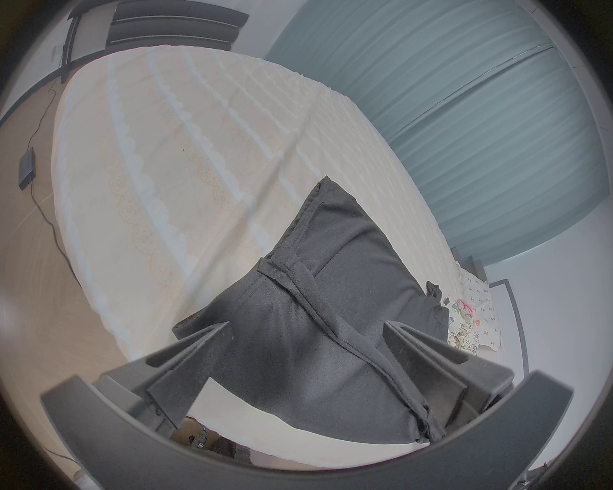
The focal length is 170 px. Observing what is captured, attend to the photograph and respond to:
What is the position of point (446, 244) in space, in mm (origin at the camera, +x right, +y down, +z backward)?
(1106, -5, -1063)

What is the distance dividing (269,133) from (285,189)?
10.8 centimetres

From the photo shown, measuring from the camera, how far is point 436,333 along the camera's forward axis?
0.35 m

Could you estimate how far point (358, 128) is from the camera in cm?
60.1

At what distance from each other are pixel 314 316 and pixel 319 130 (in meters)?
0.38

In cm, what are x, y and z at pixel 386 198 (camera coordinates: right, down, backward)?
(22.6, -13.0, -42.7)

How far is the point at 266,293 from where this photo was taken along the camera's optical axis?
0.14 m

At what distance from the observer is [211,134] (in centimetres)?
15.5

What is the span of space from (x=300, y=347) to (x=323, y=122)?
49.3 centimetres

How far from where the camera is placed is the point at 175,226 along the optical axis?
4.29 inches

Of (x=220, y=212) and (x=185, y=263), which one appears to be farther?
(x=220, y=212)

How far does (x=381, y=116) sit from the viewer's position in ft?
3.90

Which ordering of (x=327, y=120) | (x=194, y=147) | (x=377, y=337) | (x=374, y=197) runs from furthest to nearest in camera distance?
1. (x=327, y=120)
2. (x=374, y=197)
3. (x=377, y=337)
4. (x=194, y=147)

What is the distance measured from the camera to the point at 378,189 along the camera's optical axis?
40.8 cm

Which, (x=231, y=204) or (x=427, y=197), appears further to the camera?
(x=427, y=197)

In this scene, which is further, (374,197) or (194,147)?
(374,197)

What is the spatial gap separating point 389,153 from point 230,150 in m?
0.96

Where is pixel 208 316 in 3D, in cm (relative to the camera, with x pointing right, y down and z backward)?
(-6.9, 5.0, -10.1)

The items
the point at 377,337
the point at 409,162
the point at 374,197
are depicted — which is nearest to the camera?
the point at 377,337

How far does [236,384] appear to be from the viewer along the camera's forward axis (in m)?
0.10

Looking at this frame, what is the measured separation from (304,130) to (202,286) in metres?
0.32

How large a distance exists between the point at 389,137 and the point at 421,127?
31.0cm

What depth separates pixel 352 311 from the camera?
200 mm
